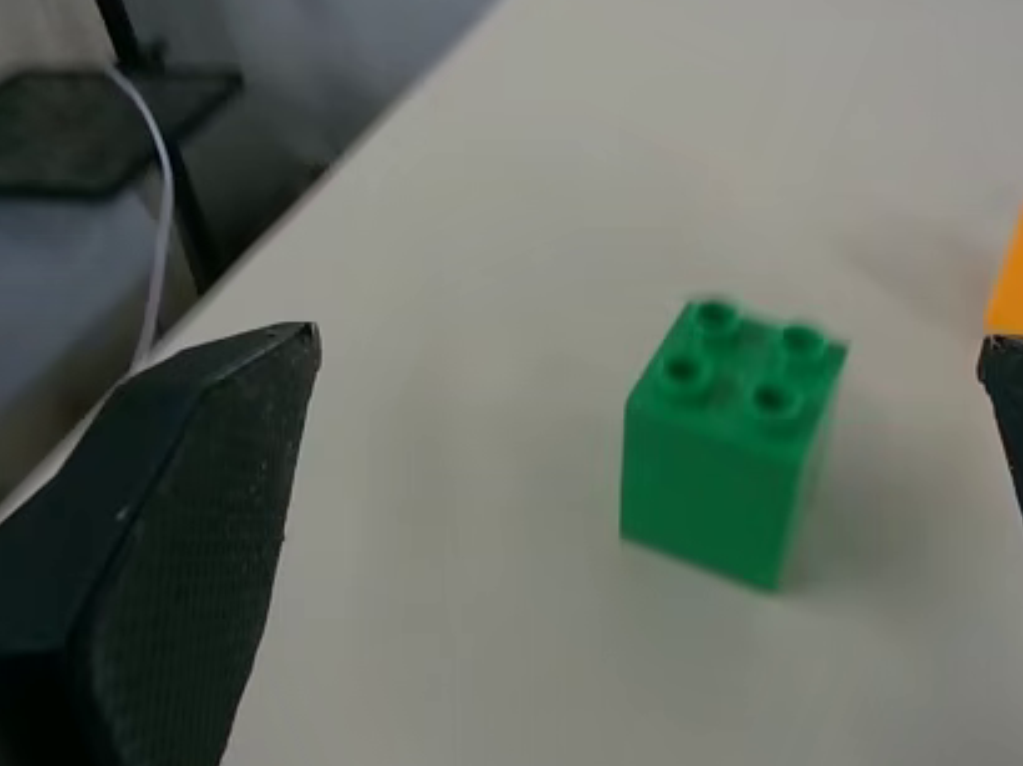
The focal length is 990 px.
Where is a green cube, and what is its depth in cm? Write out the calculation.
Location: (729, 405)
Edges: (682, 556), (759, 321)
Size in pixels = sqrt((759 - 682)^2 + (556 - 321)^2) = 247 px
Actual size ≈ 4.7 cm
Distance = focal length * actual size / size in pixels = 990 * 4.7 / 247 = 18.8 cm
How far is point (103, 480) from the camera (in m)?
0.07
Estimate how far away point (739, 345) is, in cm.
18.6
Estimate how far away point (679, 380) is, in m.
0.18
